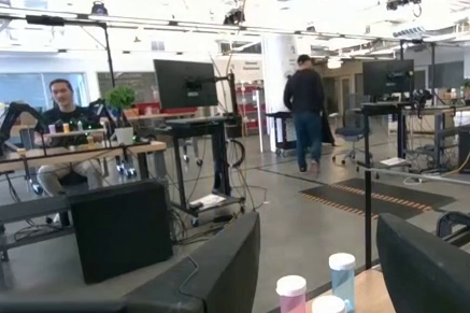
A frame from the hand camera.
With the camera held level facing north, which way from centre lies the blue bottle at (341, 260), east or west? east
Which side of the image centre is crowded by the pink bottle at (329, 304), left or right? right
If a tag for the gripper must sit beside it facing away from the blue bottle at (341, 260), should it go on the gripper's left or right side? left
